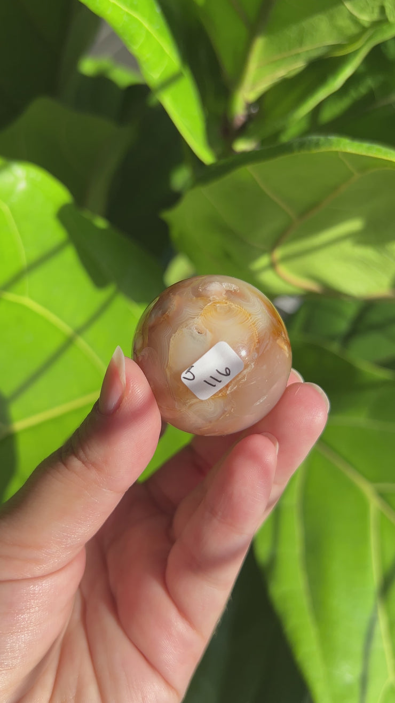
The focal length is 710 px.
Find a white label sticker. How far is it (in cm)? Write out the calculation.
Pixel: (212, 370)
Endpoints: (190, 389), (235, 352)
Span in pixels = √((235 - 190)² + (389 - 352)²) = 58 px
True span ≈ 1.5 cm
Distance from the camera = focal length · true span / span in pixels = 710 · 1.5 / 58 = 18.4 cm
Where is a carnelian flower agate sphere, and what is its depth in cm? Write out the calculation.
Pixel: (213, 354)
Endpoints: (181, 281), (244, 427)
Span in pixels = √((244 - 181)² + (427 - 281)²) = 159 px
True span ≈ 4.3 cm
Distance from the camera = focal length · true span / span in pixels = 710 · 4.3 / 159 = 19.2 cm
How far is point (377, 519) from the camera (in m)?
0.250
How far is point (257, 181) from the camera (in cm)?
19.9
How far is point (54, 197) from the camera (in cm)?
23.5
